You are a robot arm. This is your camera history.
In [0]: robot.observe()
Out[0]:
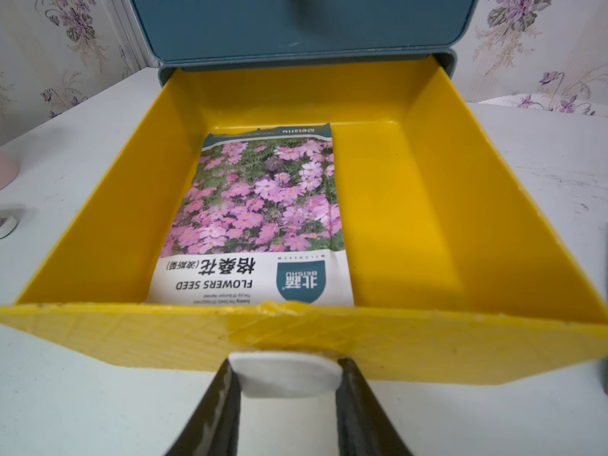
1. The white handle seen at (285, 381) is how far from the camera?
Approximately 3 inches.
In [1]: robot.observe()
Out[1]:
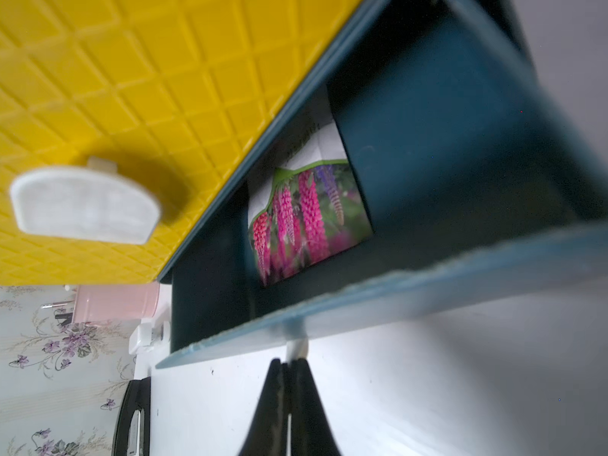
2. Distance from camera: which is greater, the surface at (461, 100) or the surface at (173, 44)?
The surface at (461, 100), by depth.
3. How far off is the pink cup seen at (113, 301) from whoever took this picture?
I'd say 15 inches.
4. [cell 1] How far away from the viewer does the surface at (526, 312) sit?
Close to 3 inches.
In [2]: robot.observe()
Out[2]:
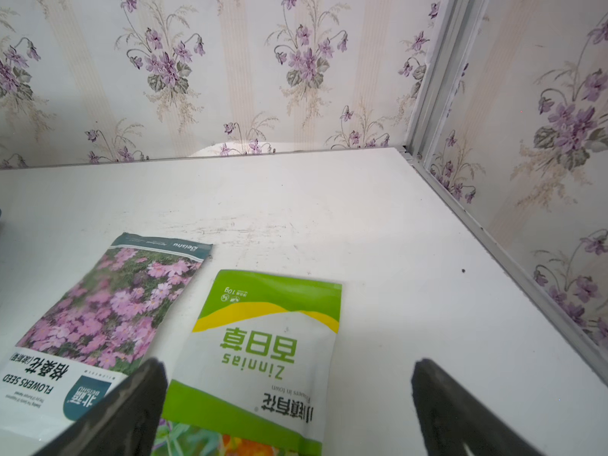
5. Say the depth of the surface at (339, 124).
That's 19 inches.
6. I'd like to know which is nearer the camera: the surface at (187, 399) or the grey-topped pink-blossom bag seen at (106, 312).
Should be the surface at (187, 399).
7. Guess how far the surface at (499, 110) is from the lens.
Roughly 15 inches.
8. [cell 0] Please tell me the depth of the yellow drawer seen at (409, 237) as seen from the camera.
The depth is 7 inches.
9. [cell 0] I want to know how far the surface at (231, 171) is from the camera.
Maybe 7 inches.
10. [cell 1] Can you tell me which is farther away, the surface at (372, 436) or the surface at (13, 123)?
I'd go with the surface at (372, 436).
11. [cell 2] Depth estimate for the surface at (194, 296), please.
9 inches from the camera.
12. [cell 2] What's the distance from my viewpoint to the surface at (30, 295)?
Somewhere near 8 inches.
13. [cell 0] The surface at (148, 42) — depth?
I'd say 6 inches.
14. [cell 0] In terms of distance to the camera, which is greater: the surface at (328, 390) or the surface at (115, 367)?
Probably the surface at (115, 367).
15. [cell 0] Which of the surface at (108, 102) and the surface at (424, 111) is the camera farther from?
Farther: the surface at (108, 102)
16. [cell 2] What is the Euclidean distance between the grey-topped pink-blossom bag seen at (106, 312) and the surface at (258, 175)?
Estimated: 10 inches.
